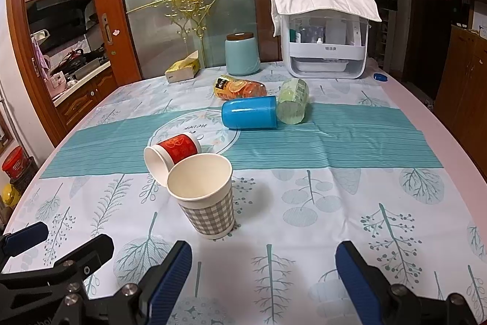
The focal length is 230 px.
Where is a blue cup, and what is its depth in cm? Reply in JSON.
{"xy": [249, 113], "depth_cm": 39.6}
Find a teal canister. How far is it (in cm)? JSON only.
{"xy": [243, 61], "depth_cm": 63.2}
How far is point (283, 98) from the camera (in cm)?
41.3
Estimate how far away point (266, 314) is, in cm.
20.5
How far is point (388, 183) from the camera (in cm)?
31.7
